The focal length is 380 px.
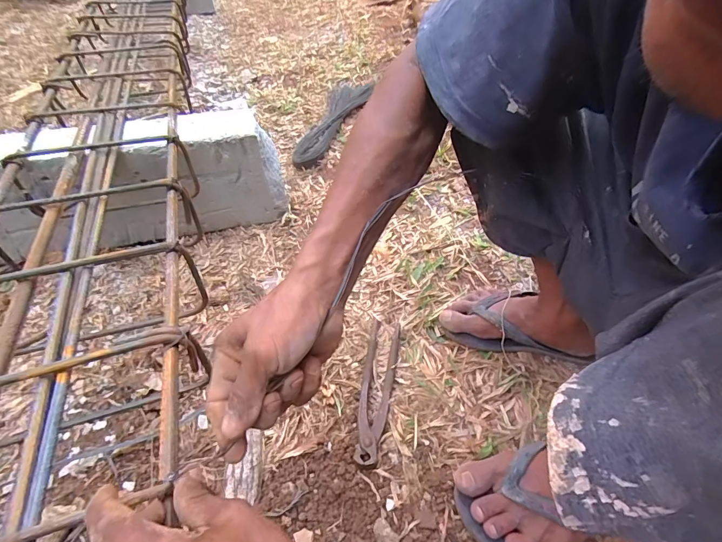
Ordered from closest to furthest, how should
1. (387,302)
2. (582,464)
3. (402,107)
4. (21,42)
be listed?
(582,464), (402,107), (387,302), (21,42)

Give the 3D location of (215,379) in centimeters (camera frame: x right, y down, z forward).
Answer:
(-10.1, 7.5, 26.0)

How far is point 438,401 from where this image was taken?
50.4 centimetres

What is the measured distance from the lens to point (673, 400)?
0.13 metres

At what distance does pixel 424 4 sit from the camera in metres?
1.52

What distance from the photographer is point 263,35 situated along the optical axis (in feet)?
4.62

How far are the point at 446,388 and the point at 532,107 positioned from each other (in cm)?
37.2

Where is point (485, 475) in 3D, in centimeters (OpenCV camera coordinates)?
(13.9, 22.8, 42.1)

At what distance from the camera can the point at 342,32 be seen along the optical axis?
4.503 feet

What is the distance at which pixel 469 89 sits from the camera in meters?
0.28

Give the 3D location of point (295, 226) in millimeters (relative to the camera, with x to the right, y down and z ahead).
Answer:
(-130, -88, 751)

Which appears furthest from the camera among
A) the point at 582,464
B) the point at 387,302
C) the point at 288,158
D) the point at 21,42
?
the point at 21,42

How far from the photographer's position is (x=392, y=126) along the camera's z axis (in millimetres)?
300

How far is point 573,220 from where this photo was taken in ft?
1.26

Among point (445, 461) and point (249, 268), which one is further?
point (249, 268)

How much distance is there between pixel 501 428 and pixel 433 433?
89mm

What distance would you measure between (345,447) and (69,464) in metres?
0.33

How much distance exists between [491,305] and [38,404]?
0.53m

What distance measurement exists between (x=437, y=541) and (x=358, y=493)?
3.75 inches

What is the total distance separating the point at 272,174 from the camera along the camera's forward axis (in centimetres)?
69.9

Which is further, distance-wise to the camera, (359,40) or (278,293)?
(359,40)

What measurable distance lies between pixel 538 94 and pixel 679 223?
11.9 cm

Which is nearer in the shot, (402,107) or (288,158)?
(402,107)
